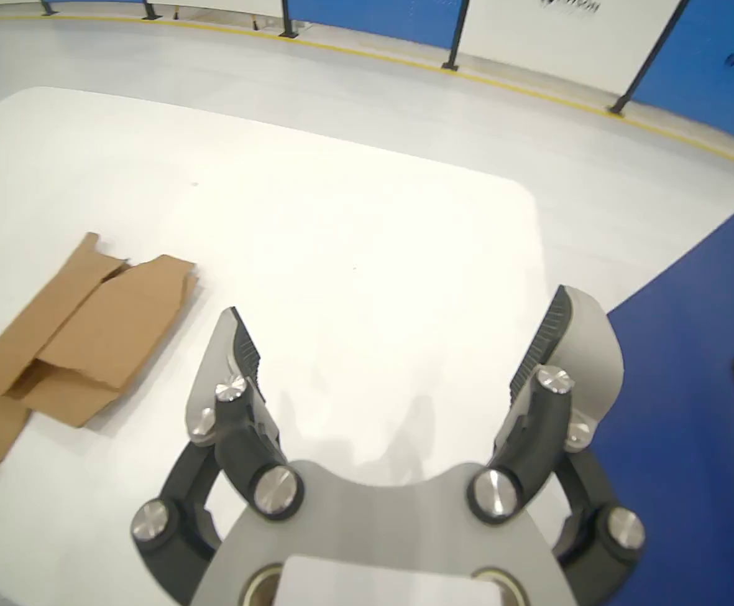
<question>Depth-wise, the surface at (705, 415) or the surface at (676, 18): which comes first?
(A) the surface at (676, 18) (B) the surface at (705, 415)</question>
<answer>B</answer>
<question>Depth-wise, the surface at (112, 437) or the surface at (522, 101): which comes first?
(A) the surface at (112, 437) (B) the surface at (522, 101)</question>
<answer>A</answer>
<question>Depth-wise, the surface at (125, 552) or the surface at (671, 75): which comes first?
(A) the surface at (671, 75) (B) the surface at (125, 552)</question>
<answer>B</answer>
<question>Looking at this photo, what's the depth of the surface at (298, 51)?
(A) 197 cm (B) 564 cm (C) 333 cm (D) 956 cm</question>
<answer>A</answer>
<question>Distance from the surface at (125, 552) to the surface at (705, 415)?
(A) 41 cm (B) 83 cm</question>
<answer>A</answer>
